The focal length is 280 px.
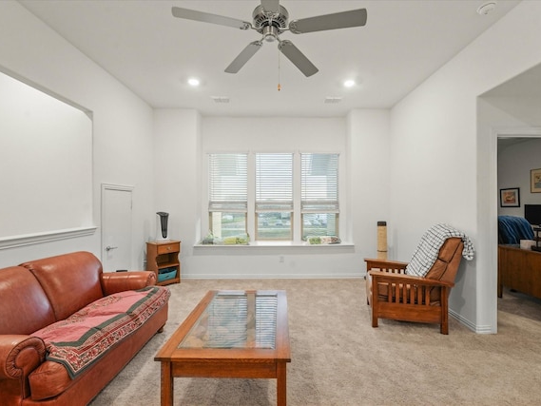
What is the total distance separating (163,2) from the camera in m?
2.43

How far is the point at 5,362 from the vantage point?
1450 mm

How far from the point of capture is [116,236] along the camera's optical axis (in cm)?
390

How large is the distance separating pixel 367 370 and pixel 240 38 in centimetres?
331

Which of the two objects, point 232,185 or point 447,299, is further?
point 232,185

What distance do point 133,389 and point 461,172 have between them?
12.1ft

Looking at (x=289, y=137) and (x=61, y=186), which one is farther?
(x=289, y=137)

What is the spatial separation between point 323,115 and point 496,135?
9.52 ft

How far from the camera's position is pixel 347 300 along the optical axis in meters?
3.89

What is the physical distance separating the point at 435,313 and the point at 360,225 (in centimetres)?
226

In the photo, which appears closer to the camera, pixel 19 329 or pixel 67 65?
pixel 19 329

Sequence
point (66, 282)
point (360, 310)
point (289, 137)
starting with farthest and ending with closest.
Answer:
point (289, 137), point (360, 310), point (66, 282)

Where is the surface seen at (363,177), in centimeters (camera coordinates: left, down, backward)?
(-167, -46, -499)

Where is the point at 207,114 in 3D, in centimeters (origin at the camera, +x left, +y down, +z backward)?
(116, -165, -528)

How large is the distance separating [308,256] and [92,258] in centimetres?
333

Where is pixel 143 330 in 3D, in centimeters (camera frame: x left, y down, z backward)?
(112, 113, -252)

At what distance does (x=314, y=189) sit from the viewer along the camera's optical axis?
214 inches

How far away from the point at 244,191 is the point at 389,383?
3969 millimetres

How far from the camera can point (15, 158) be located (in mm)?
2836

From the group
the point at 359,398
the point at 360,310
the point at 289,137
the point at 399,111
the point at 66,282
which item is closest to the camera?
the point at 359,398

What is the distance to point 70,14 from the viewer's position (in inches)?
102

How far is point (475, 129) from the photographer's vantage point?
9.38ft

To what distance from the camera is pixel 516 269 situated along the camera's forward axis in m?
3.83
